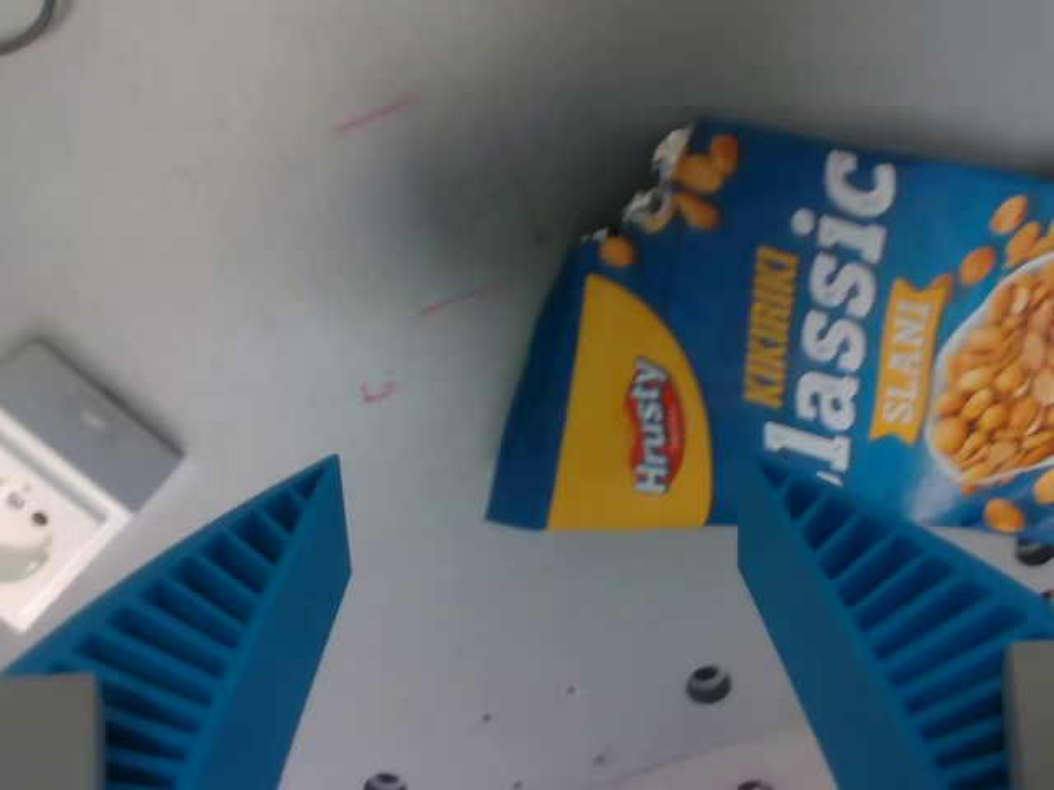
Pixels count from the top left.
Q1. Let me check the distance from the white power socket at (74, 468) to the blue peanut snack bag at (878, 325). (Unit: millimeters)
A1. 255 millimeters.

